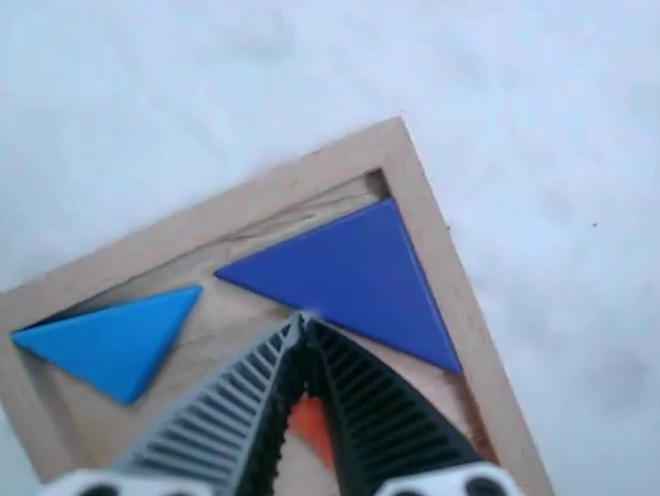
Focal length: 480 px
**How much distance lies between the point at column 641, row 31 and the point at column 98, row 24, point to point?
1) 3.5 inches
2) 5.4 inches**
2) 5.4 inches

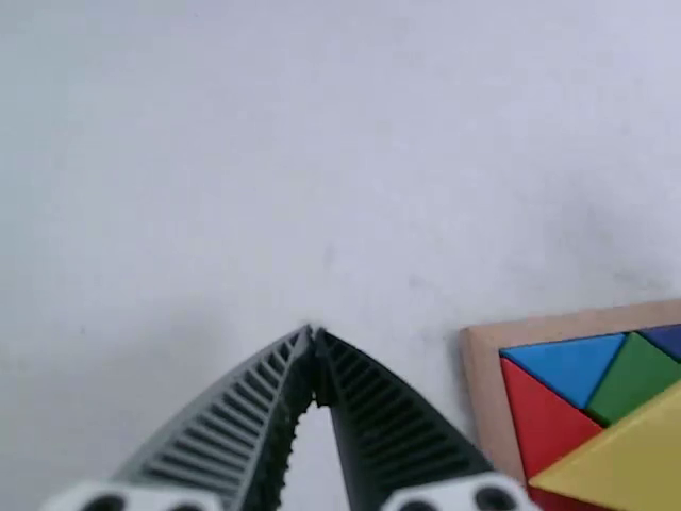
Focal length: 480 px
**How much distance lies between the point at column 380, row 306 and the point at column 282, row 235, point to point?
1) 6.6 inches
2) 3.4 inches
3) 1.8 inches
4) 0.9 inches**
3) 1.8 inches

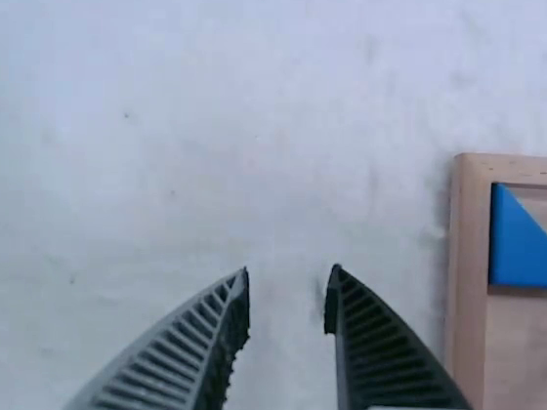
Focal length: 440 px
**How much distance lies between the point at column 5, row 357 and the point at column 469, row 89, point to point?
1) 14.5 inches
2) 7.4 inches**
2) 7.4 inches

